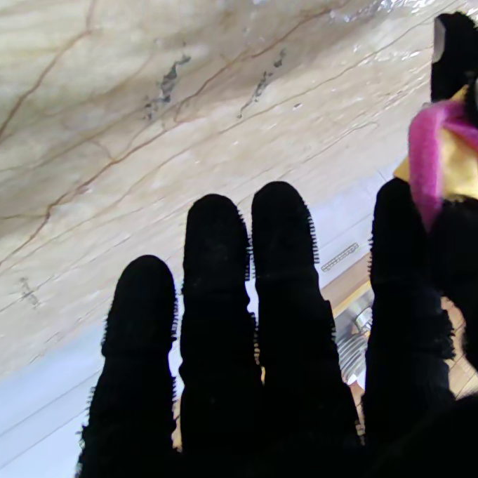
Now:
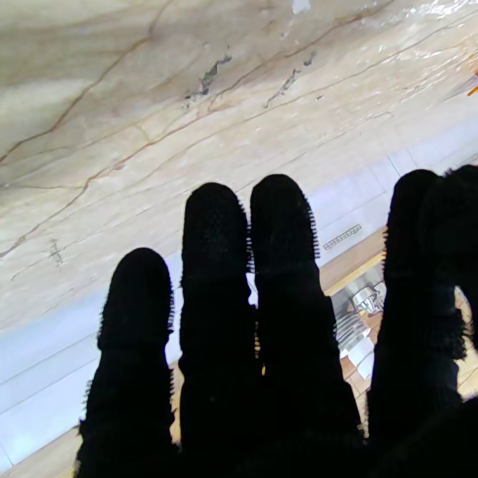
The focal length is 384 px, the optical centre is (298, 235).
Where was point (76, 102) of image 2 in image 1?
[14, 112]
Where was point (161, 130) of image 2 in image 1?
[125, 146]
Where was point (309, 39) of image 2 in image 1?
[275, 36]
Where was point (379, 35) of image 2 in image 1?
[351, 31]
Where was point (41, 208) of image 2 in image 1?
out of view
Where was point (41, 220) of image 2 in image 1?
[3, 256]
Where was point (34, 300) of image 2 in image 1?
[16, 349]
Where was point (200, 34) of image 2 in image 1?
[148, 28]
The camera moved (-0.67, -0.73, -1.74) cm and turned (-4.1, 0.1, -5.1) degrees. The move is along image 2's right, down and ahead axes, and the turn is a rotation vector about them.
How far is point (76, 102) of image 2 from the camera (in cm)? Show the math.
In image 1: (14, 112)
Lens distortion: small
With the camera's turn undone = (14, 112) rotated by (4.1, -0.1, 5.1) degrees = (18, 55)
Disparity in x = 18 - 76 = -58 px
Pixels from centre = 18 - 298 = -280 px
Depth = (focal length · move right - pixels from centre · move ahead) / disparity = (384 · (-0.67) - (-280) · (-1.74)) / (-58) = (-257.28 - 487.2) / (-58) = -744.48 / (-58) = 12.8 cm
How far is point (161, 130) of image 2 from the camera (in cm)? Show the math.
In image 1: (125, 146)
Lens distortion: small
With the camera's turn undone = (125, 146) rotated by (4.1, -0.1, 5.1) degrees = (131, 101)
Disparity in x = 131 - 161 = -30 px
Pixels from centre = 131 - 298 = -167 px
Depth = (focal length · move right - pixels from centre · move ahead) / disparity = (384 · (-0.67) - (-167) · (-1.74)) / (-30) = (-257.28 - 290.58) / (-30) = -547.86 / (-30) = 18.3 cm
